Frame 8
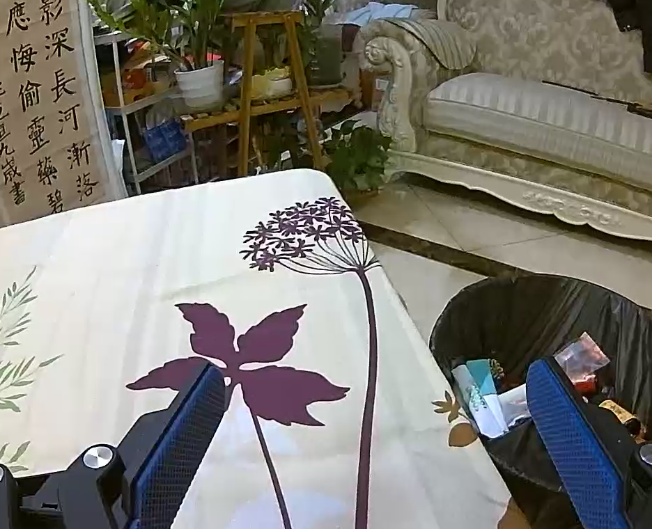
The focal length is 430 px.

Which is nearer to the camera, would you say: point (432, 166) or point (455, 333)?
point (455, 333)
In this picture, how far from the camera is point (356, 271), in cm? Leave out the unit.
32.9
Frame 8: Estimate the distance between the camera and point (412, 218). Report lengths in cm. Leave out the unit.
159.7
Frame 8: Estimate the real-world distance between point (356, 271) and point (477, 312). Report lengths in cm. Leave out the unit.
17.4
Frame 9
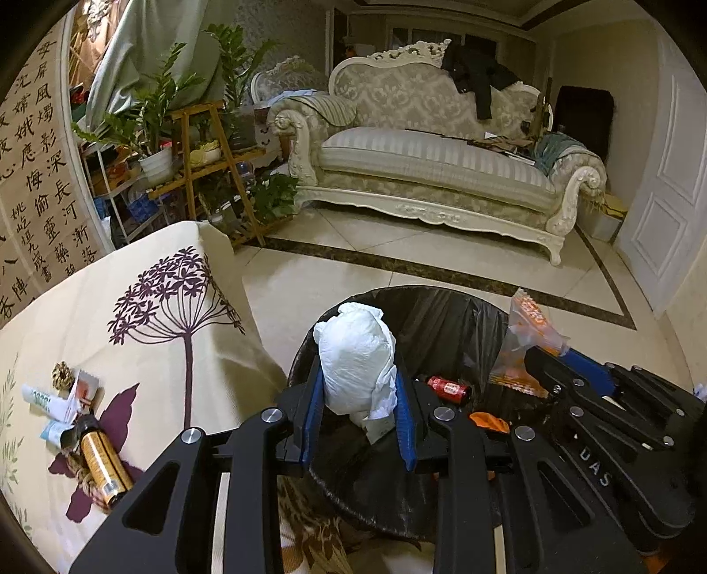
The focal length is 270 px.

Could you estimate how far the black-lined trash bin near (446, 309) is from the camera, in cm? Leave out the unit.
31.8
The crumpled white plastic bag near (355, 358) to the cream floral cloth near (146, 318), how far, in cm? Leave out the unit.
18.8
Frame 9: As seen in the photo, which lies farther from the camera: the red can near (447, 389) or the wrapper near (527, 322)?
red can
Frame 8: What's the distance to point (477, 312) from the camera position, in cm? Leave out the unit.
42.9
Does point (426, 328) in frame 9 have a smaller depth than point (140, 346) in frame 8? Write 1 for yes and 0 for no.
0
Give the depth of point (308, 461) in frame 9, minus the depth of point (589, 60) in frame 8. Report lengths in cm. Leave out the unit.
-145.5
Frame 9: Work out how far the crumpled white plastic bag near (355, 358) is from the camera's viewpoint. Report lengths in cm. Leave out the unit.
10.2
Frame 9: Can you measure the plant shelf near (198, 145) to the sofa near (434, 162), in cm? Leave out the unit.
106.6
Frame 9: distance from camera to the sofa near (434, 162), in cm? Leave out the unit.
114.7
